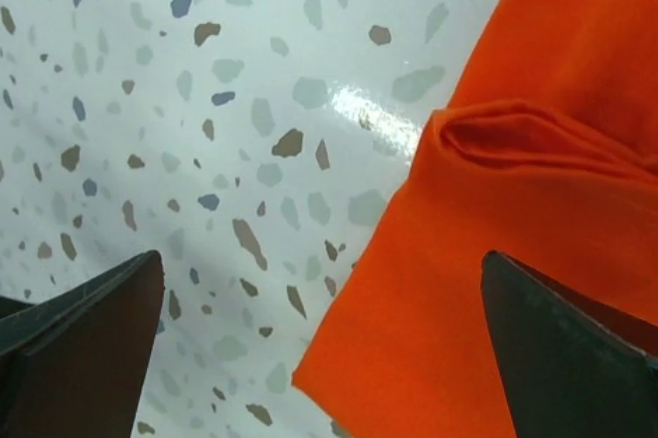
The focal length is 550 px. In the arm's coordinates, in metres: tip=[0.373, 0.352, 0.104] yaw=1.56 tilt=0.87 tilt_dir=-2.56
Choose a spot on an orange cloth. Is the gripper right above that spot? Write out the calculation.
Orange cloth: at (592, 153)
Going straight down, the gripper lands at: (420, 218)
Offset right in the image: about 0.056 m
Offset up in the image: about 0.028 m
Image right, in the arm's axes = (cos(yaw), sin(yaw)) = (cos(1.56), sin(1.56)) = (0.011, 1.000)
Image up, in the arm's axes = (-sin(yaw), cos(yaw)) = (-1.000, 0.011)
Move = offset right * image right + offset up * image up = 0.056 * (0.011, 1.000) + 0.028 * (-1.000, 0.011) = (-0.027, 0.056) m
Goal = tip + move = (0.373, 0.352) + (-0.027, 0.056) = (0.346, 0.408) m
Distance to move = sqrt((-0.027)^2 + 0.056^2) = 0.062 m
Lined up (within 0.02 m)? 0.062 >= 0.02, so no
